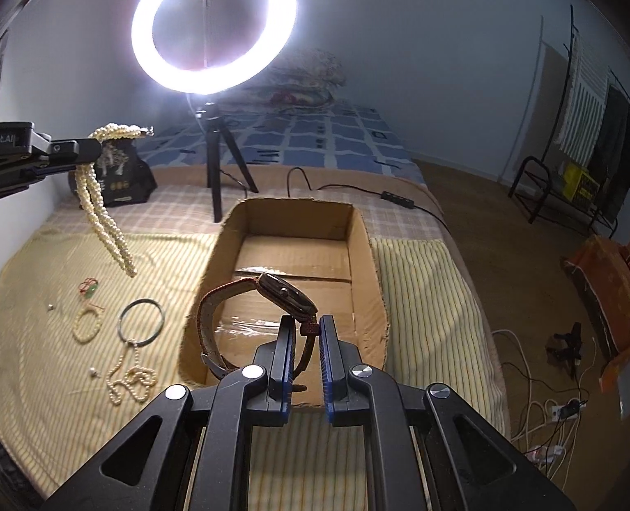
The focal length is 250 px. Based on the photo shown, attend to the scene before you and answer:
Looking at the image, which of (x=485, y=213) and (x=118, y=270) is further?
(x=485, y=213)

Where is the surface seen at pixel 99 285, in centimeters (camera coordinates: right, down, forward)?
(-32.9, 4.6, 28.0)

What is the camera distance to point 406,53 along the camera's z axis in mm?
1091

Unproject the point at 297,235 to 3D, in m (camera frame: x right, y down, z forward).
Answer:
(-0.027, -0.030, 0.377)

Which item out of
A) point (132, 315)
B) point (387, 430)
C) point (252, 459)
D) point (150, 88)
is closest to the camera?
point (387, 430)

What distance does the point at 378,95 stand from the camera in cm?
132.1

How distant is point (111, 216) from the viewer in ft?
1.32

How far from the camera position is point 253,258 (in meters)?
0.34

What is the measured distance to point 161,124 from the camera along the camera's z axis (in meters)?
0.87

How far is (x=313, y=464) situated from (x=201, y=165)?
0.63m

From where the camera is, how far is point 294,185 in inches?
19.88

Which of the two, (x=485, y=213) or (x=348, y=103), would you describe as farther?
(x=348, y=103)

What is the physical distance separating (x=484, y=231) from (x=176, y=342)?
1.32m

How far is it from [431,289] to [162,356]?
352 millimetres

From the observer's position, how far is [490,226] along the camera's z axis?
110.4 cm

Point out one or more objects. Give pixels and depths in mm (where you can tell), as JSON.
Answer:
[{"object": "wristwatch", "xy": [284, 292], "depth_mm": 109}, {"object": "bangle", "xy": [142, 316]}, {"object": "bead bracelet", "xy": [86, 324]}, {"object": "striped cloth", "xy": [44, 375]}, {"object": "open cardboard box", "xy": [363, 240], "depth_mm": 313}, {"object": "loose pearl strand", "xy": [129, 378]}]

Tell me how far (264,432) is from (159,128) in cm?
118.7

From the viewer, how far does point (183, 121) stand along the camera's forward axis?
0.98 meters
